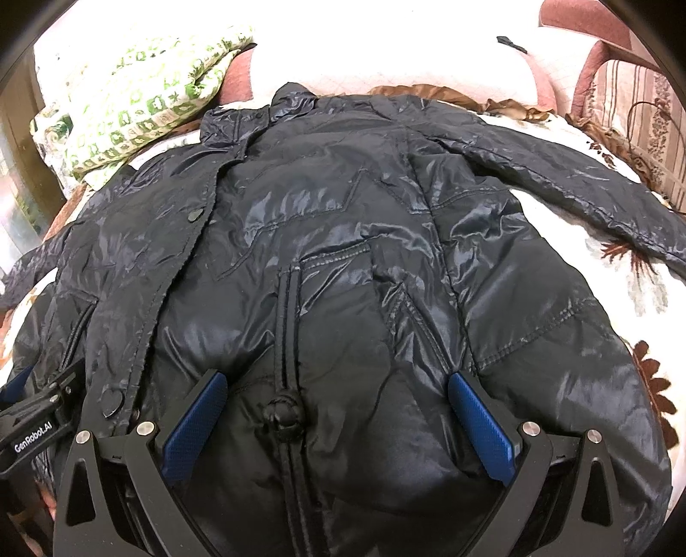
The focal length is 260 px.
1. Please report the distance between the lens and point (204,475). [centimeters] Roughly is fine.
7 cm
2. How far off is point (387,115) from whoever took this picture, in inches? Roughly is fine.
10 in
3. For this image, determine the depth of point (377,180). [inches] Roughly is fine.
7 in
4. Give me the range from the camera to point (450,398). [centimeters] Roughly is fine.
10 cm
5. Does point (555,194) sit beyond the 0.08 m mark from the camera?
yes
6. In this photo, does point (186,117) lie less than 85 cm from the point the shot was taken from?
yes
